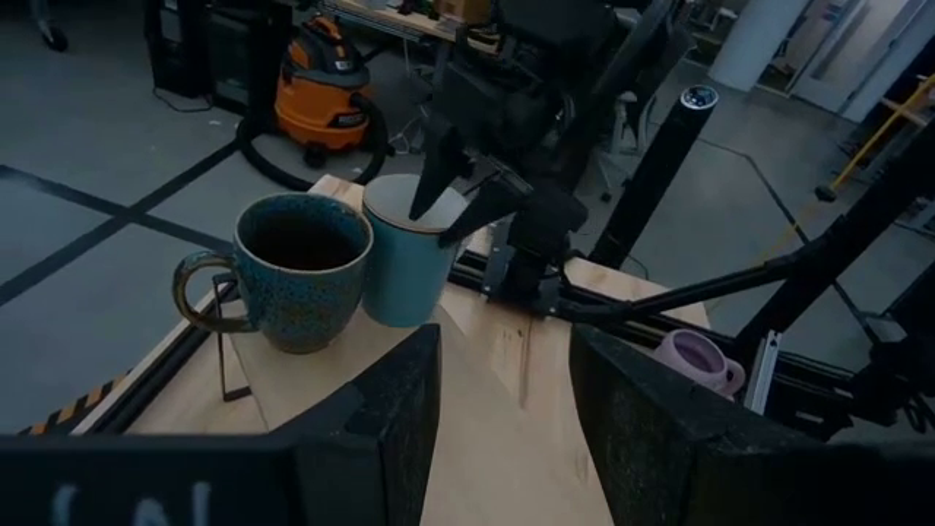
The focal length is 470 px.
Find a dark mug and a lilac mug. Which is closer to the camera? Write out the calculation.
Dark mug: at (303, 235), depth ≈ 39.8 cm
Lilac mug: at (690, 352), depth ≈ 63.5 cm
Depths: 39.8 < 63.5
Closer: dark mug
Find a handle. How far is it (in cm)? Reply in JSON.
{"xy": [206, 257], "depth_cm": 31.9}
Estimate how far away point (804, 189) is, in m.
4.14
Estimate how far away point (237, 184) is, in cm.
218.9
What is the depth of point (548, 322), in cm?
74.5
